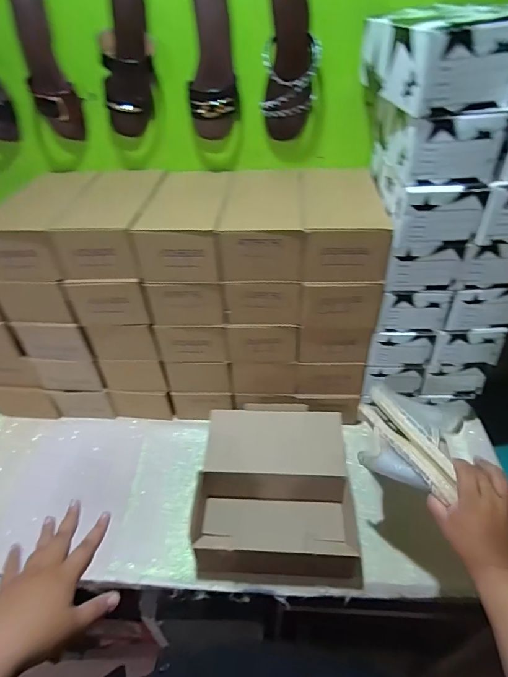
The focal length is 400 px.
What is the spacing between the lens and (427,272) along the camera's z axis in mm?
675

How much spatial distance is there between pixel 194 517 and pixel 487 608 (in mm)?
431

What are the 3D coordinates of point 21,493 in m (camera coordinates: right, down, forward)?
(-0.518, 0.346, 0.889)

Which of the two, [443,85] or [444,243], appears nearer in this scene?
[443,85]

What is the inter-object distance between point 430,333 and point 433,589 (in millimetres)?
449

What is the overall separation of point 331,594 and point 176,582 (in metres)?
0.274

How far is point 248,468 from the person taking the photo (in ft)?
2.566

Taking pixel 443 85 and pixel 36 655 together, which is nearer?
pixel 36 655

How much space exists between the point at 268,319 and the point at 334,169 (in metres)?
0.340

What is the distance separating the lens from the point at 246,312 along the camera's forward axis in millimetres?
747

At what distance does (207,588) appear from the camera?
703 millimetres

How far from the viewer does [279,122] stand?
0.758 m

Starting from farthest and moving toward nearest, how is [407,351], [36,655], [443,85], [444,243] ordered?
1. [407,351]
2. [444,243]
3. [443,85]
4. [36,655]

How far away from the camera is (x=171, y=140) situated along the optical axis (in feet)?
2.678

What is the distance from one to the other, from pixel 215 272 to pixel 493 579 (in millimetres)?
568

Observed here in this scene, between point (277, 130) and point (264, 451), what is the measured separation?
2.056 ft

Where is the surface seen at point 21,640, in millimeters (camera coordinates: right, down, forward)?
(-211, 274, 362)

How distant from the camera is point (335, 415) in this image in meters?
0.825

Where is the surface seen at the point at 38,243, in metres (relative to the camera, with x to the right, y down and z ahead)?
(-0.367, -0.162, 0.680)

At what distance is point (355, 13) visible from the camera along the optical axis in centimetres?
66.9

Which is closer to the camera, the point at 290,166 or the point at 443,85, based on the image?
the point at 443,85

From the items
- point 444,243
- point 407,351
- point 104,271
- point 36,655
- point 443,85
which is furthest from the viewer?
point 407,351

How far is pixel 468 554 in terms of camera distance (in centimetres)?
47.7
